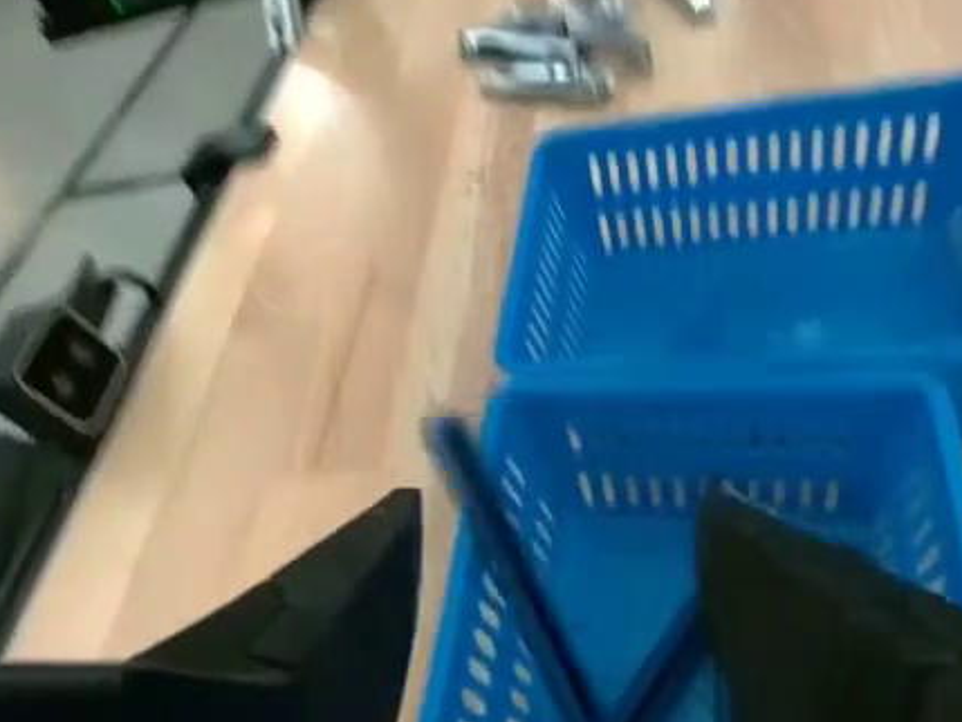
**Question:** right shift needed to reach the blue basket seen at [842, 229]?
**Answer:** Yes.

